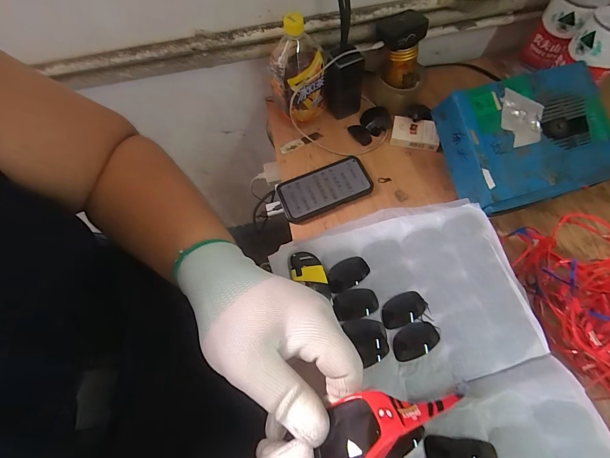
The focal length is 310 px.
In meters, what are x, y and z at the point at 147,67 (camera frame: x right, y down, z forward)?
(-0.275, -0.285, 0.548)

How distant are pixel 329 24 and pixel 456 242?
1.419ft

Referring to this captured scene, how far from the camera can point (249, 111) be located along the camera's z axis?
0.705 metres

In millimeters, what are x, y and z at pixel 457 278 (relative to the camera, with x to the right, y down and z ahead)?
(186, 60, 376)

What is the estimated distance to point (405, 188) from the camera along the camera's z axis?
560 millimetres

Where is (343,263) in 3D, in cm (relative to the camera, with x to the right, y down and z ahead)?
(4.9, 4.1, 39.1)

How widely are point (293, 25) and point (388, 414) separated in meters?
0.495

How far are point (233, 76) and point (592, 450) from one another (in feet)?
2.355

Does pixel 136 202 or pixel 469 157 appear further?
pixel 469 157

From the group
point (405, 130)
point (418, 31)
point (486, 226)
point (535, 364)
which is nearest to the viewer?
point (535, 364)

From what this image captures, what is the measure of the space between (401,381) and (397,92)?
0.492 m

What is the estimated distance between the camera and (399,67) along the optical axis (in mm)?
555

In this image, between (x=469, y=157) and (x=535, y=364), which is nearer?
(x=535, y=364)

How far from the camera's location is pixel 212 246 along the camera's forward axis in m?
0.238

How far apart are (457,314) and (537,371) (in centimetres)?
9.5

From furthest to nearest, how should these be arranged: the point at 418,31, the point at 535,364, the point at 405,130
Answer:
the point at 405,130, the point at 418,31, the point at 535,364

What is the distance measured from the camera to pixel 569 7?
1.620 ft

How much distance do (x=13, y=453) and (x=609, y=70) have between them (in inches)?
32.21

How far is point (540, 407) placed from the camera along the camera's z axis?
12.35 inches

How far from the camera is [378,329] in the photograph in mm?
360

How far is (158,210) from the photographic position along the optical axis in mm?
284

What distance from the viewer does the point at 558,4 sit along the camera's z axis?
504mm
